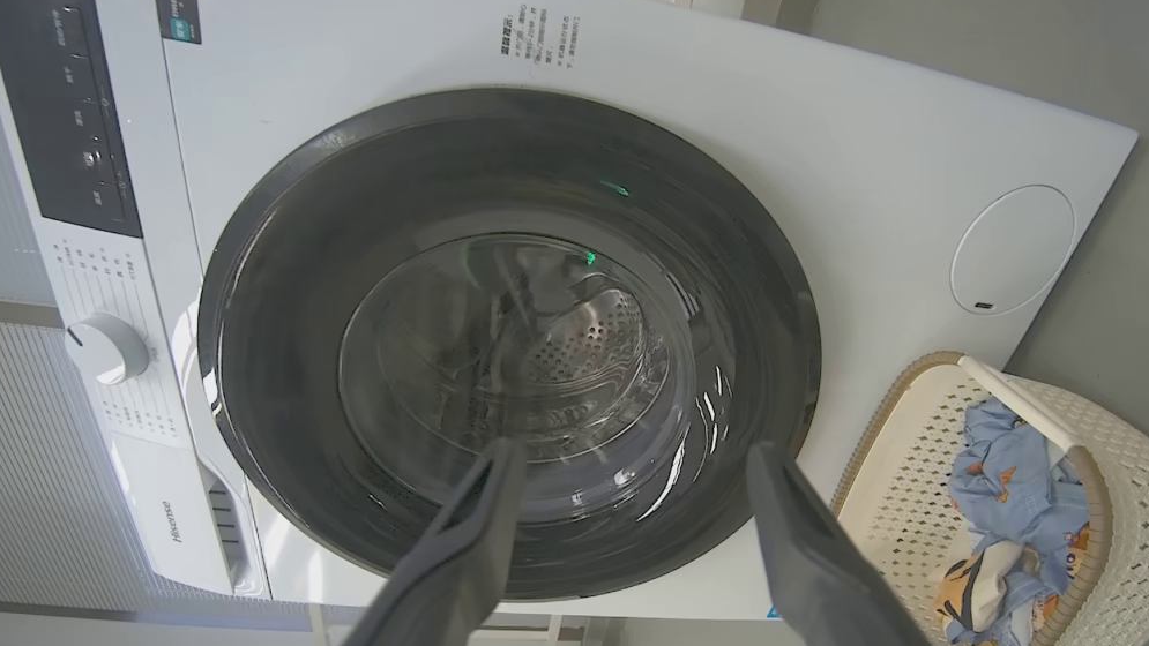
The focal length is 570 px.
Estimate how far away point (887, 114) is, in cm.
37.8
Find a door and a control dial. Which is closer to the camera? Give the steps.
Door: at (273, 295), depth ≈ 37.0 cm
Control dial: at (107, 347), depth ≈ 41.0 cm
Compare the depths: 37.0 < 41.0
Answer: door
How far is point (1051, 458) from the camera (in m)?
0.413
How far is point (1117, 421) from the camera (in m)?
0.401
